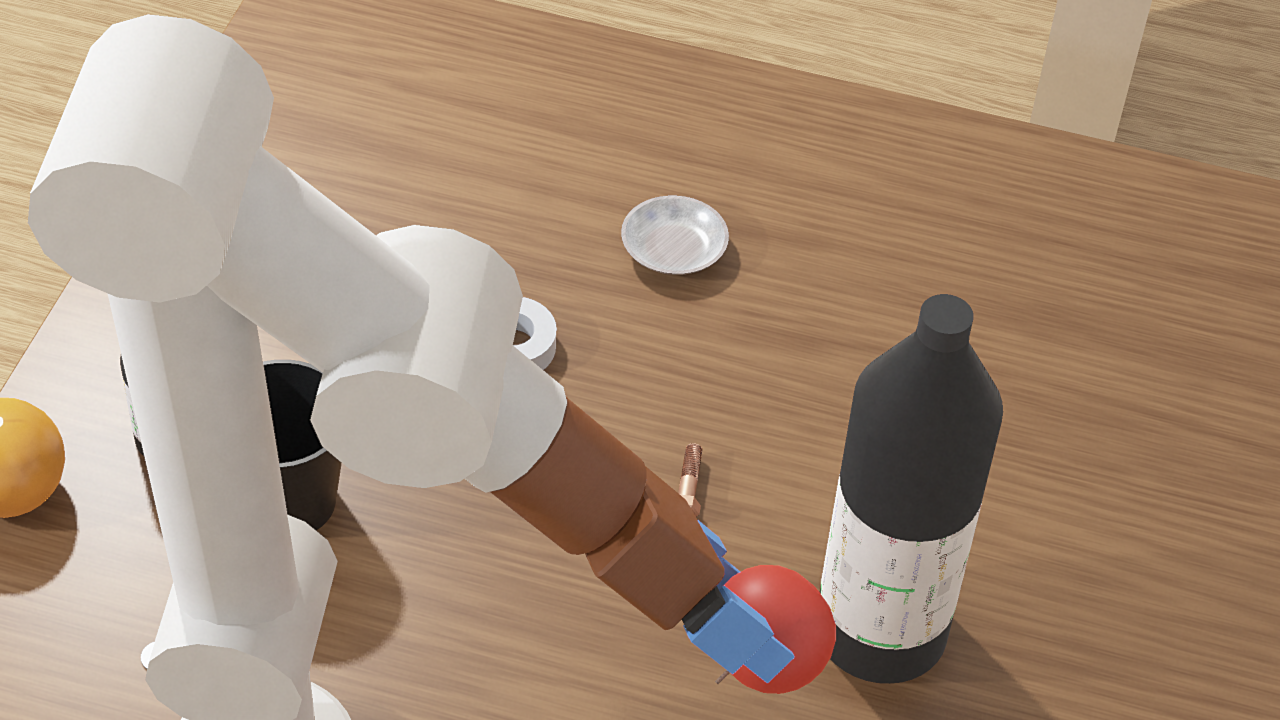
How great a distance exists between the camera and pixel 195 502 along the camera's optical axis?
3.976 feet

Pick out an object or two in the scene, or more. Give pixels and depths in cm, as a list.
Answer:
- bowl (674, 235): 179.4 cm
- bottle (910, 496): 139.7 cm

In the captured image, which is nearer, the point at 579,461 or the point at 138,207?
the point at 138,207

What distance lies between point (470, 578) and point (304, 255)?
53.5cm

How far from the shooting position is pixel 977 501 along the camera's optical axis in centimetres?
142.9

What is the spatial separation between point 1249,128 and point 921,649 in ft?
5.889

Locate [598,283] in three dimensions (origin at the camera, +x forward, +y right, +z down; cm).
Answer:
(176.5, -3.1, -5.7)

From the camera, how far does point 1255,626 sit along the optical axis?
1588 mm

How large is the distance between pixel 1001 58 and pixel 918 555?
6.130 ft

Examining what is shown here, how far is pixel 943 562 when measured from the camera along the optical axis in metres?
1.453

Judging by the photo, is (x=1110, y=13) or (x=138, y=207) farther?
(x=1110, y=13)

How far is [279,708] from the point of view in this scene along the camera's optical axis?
132.5 centimetres

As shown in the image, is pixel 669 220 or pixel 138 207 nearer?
pixel 138 207

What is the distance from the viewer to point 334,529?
160.8cm

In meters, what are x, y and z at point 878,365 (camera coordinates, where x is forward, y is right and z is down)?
(1.388, 0.139, 0.003)

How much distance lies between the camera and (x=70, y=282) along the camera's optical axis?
68.64 inches

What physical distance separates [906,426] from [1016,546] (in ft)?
0.955

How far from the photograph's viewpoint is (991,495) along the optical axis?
5.416ft
